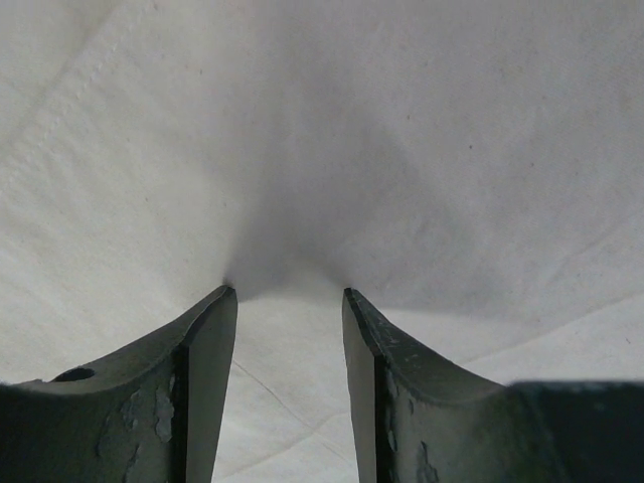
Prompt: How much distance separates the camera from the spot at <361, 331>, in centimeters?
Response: 10.2 cm

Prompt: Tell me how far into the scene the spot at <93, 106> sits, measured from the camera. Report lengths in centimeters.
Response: 11.8 cm

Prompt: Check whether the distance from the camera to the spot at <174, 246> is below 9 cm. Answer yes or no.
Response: no

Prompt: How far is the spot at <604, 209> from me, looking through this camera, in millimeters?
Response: 125 mm

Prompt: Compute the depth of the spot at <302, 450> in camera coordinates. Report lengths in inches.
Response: 7.8 in

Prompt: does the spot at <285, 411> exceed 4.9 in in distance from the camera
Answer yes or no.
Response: yes

